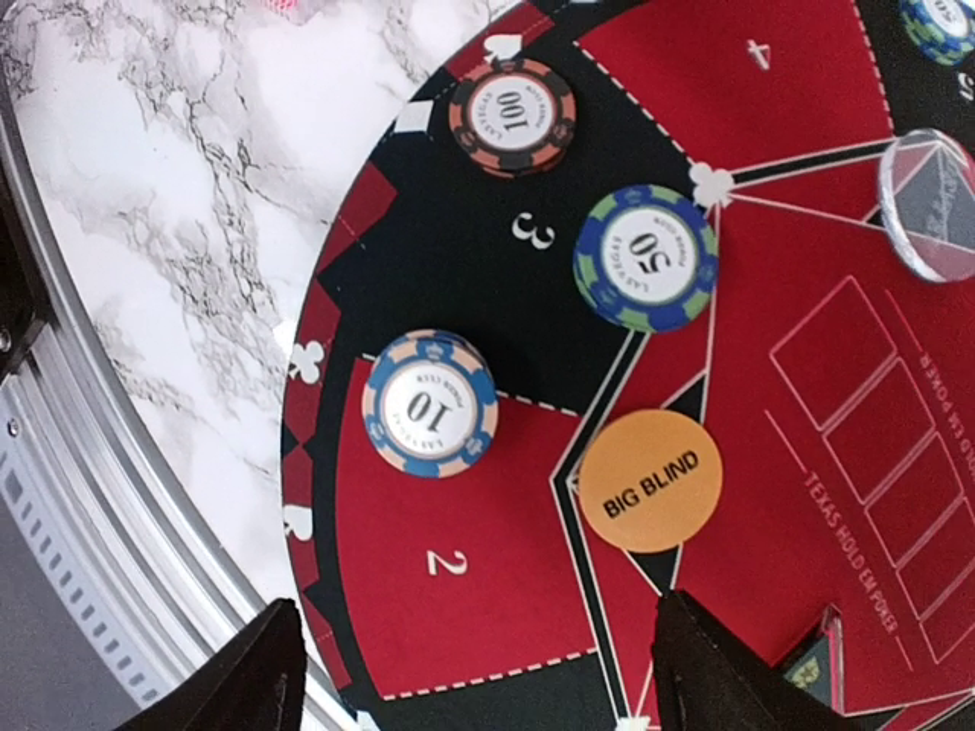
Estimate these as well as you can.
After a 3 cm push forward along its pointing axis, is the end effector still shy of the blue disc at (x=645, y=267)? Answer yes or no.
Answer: yes
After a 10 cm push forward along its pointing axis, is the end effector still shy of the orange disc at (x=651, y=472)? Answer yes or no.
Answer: no
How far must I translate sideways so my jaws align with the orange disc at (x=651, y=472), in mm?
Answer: right: 56 mm
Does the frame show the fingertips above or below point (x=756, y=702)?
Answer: above
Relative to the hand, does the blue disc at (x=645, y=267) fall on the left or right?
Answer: right
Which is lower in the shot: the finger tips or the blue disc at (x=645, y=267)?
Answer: the finger tips
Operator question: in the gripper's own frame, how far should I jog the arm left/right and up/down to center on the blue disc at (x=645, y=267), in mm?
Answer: right: 46 mm / up: 51 mm
